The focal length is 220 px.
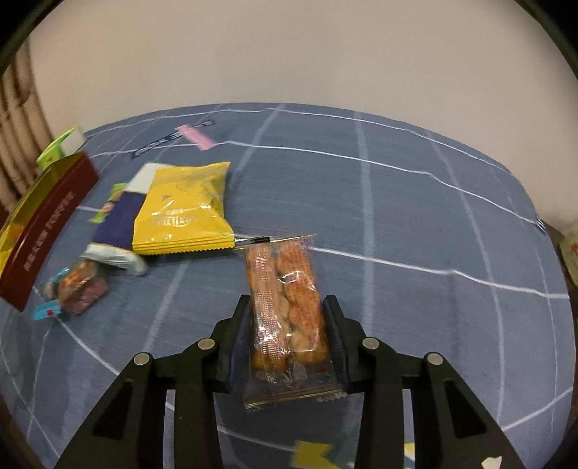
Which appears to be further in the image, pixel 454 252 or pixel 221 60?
pixel 221 60

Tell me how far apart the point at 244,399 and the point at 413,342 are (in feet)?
0.331

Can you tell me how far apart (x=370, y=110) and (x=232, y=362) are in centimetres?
38.7

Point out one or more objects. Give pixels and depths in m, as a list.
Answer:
- yellow pack (184, 213): 0.139 m

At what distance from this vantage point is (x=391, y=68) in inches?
9.23

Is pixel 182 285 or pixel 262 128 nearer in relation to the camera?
pixel 182 285

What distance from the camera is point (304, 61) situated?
10.44 inches

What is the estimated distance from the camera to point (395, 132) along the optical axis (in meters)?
0.268

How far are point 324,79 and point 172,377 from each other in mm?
399

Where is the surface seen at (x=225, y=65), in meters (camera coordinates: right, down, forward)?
(-0.111, -0.321, 0.289)

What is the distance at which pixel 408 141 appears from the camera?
10.06 inches

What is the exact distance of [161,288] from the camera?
0.135m

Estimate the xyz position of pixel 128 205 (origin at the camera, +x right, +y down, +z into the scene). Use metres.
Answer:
(-0.135, -0.035, 0.152)

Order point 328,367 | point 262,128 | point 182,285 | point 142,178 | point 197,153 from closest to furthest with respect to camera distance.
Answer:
point 328,367
point 182,285
point 142,178
point 197,153
point 262,128

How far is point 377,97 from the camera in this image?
28.2 centimetres

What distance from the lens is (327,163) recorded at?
0.701 ft

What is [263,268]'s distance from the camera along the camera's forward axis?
4.58 inches

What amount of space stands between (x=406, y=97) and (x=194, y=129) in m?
0.340
